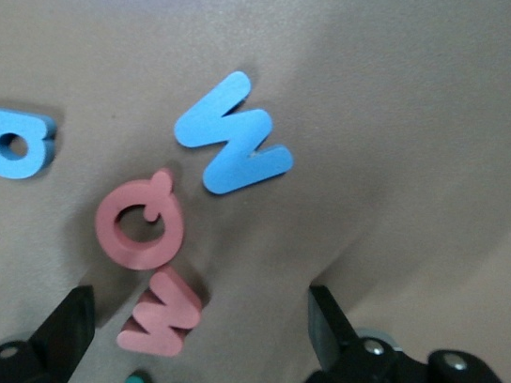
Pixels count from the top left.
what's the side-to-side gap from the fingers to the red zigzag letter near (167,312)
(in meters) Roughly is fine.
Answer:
0.01 m left
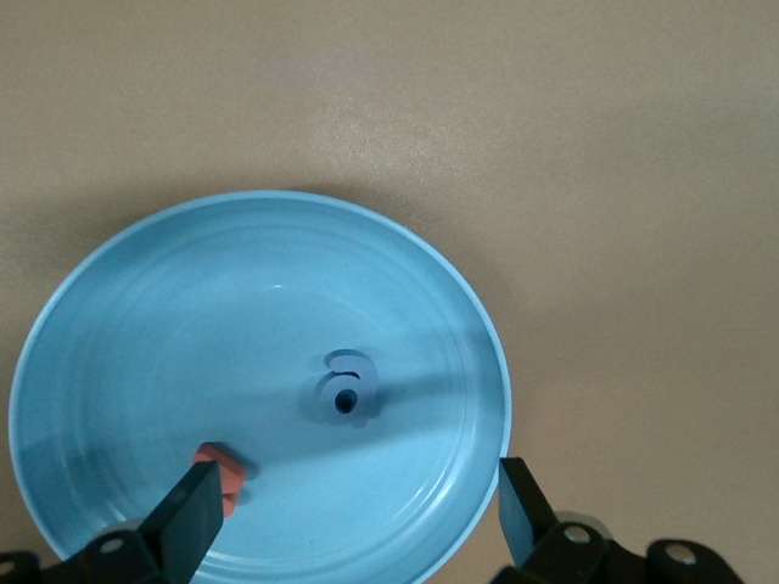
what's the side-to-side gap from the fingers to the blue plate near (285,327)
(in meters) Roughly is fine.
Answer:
0.03 m left
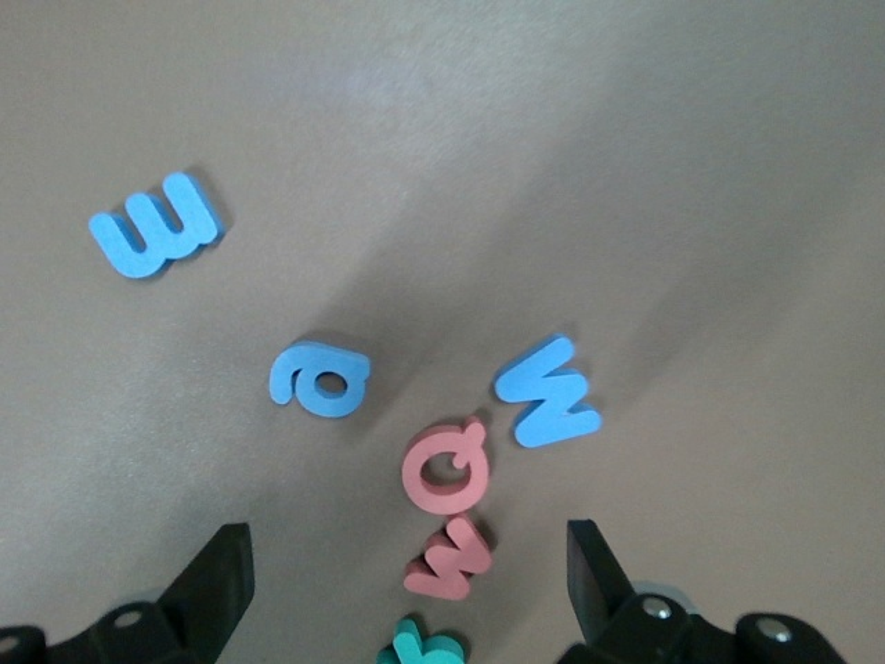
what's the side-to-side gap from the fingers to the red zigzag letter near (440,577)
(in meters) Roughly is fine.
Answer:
0.01 m right
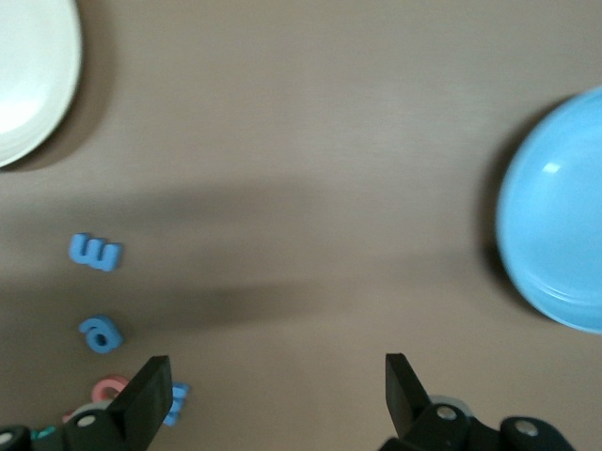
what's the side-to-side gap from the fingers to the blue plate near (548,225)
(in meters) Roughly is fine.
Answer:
0.22 m right
